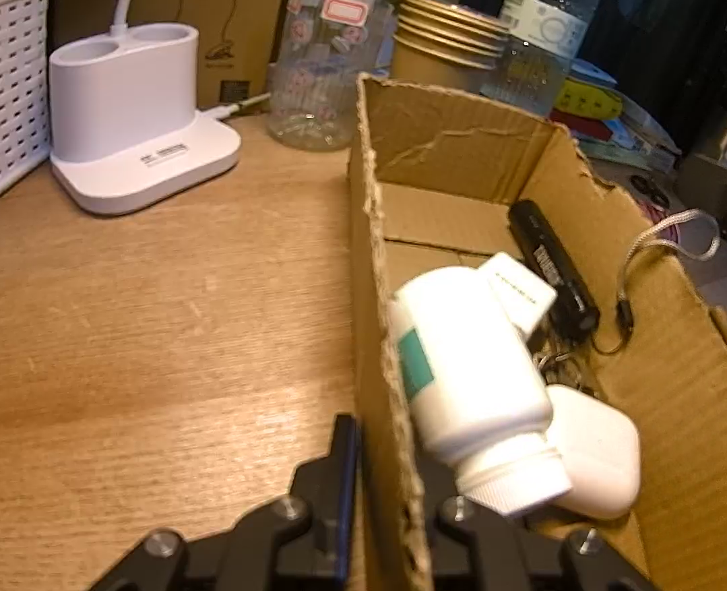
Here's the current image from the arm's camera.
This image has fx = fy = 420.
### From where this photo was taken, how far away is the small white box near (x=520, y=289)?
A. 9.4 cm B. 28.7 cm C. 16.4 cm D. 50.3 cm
C

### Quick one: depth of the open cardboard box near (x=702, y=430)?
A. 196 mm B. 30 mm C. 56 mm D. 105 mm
D

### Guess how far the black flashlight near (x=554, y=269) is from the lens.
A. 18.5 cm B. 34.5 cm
A

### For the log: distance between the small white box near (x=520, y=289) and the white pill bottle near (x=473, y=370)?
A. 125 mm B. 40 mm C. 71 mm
C

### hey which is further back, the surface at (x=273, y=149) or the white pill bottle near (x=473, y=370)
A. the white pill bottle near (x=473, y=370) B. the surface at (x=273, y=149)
B

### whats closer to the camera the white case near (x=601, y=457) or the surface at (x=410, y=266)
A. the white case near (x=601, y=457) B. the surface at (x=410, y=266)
A

